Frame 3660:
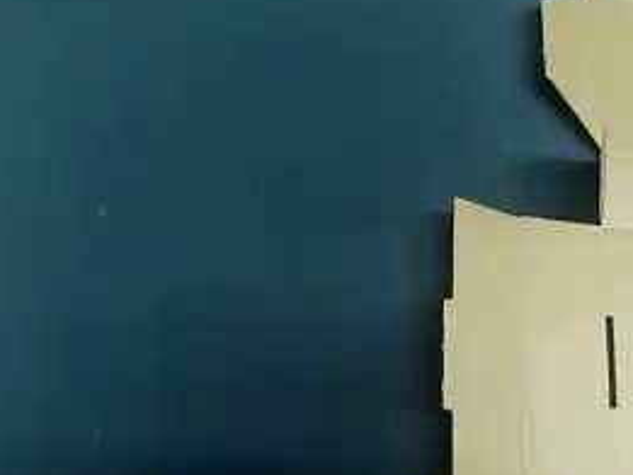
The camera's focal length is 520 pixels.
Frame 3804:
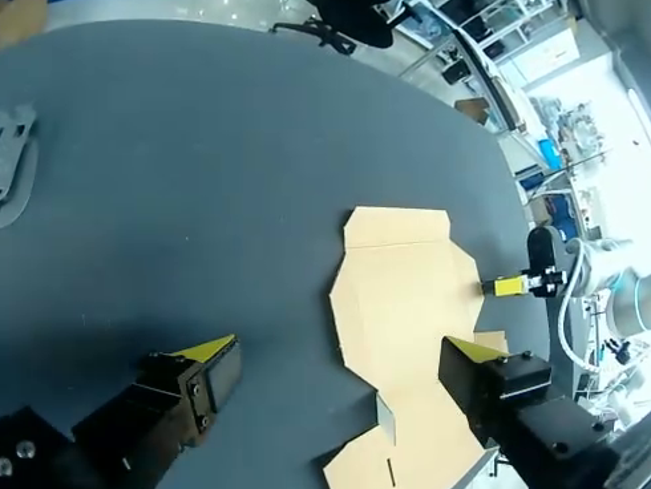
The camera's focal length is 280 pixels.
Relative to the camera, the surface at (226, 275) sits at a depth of 20.0 centimeters.
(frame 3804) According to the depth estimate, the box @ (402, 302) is 28.4 centimeters from the camera.
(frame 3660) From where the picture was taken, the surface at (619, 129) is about 24.2 centimeters away.
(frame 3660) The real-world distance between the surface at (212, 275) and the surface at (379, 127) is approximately 10.7 centimeters.
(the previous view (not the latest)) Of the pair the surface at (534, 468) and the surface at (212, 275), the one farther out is the surface at (212, 275).
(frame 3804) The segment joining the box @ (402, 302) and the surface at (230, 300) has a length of 17.6 centimeters.
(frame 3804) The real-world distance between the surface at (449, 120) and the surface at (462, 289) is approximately 36.1 centimeters.
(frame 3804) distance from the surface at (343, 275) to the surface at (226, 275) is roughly 10.4 centimeters
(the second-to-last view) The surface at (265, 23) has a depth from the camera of 28.5 centimeters.
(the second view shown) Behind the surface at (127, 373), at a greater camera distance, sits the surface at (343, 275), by 11.1 centimeters.
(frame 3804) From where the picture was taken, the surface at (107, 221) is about 15.8 centimeters away.
